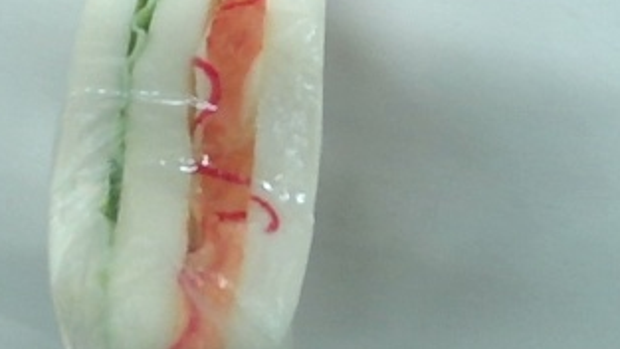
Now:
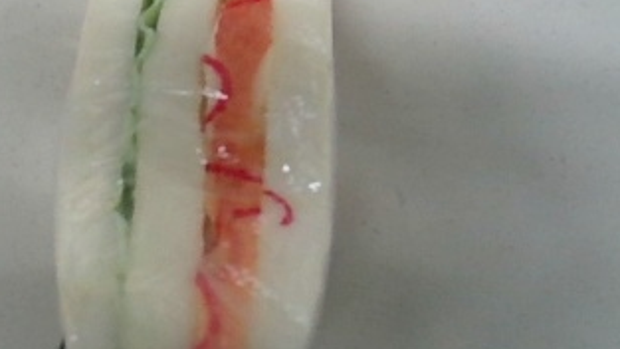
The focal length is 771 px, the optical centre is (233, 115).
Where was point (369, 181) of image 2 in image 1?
[491, 186]
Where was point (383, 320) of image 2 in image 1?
[494, 305]
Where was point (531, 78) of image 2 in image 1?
out of view
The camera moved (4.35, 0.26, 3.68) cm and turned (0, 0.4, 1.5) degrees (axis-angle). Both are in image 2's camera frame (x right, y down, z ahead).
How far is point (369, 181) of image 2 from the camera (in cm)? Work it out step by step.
Match in image 1: (491, 186)
Lens distortion: small
With the camera's turn undone = (491, 186) rotated by (0, -0.4, -1.5) degrees = (487, 179)
Disparity in x = 487 - 369 = 118 px
Pixels from centre = 487 - 233 = 254 px
Depth = (focal length * move right - pixels from centre * move ahead) / disparity = (771 * 4.35 - 254 * 3.68) / 118 = (3353.85 - 934.72) / 118 = 2419.13 / 118 = 20.5 cm
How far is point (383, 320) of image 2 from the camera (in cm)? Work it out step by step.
Match in image 1: (494, 305)
Lens distortion: small
With the camera's turn undone = (494, 305) rotated by (0, -0.4, -1.5) degrees = (493, 298)
Disparity in x = 493 - 383 = 110 px
Pixels from centre = 493 - 233 = 260 px
Depth = (focal length * move right - pixels from centre * move ahead) / disparity = (771 * 4.35 - 260 * 3.68) / 110 = (3353.85 - 956.8) / 110 = 2397.05 / 110 = 21.8 cm
